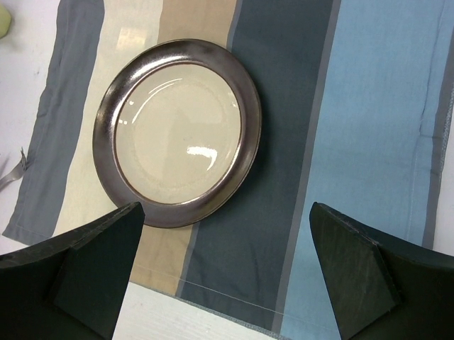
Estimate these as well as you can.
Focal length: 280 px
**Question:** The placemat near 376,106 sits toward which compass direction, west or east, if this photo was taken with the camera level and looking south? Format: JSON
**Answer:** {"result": "west"}

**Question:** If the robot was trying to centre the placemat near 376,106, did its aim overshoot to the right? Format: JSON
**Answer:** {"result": "no"}

